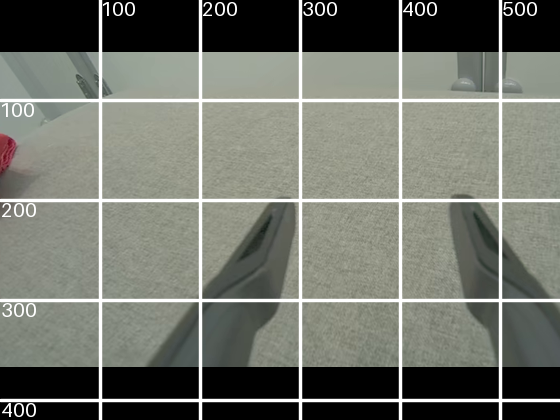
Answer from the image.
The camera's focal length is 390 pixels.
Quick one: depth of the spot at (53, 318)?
About 20.9 cm
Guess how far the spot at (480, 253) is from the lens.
About 7.8 cm
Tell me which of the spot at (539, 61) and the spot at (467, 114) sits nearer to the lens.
The spot at (467, 114)
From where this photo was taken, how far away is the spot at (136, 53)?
About 97.8 cm
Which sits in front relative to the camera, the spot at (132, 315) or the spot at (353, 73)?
The spot at (132, 315)
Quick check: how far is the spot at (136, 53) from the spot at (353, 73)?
About 57.9 cm
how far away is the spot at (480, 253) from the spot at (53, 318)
About 20.0 cm
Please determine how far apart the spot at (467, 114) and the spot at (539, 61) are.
About 34.3 cm
